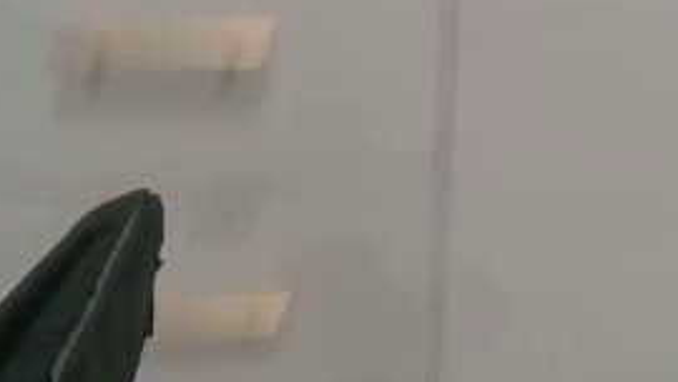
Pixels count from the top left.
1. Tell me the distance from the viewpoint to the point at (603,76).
roughly 26.0 in
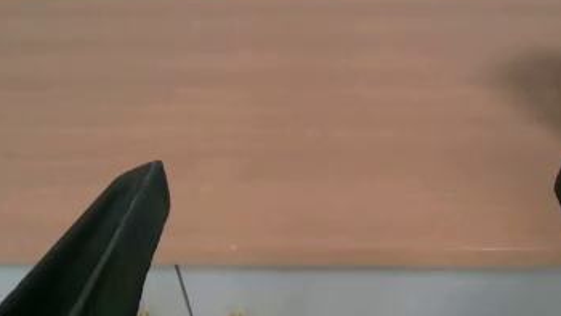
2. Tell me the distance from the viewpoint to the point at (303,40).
roughly 26.2 in
